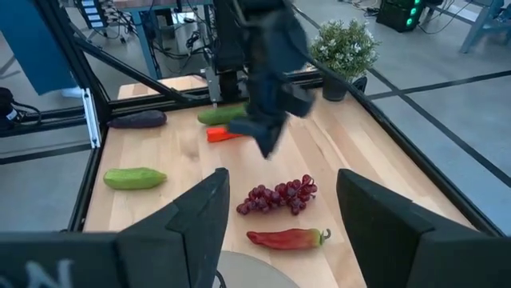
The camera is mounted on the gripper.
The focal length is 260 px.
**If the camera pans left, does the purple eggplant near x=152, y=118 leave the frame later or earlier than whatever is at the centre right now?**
Later

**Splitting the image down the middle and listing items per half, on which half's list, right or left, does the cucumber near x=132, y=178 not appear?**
Right

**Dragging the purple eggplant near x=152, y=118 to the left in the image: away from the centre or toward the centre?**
Away from the centre

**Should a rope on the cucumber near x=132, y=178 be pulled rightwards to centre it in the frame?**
Yes

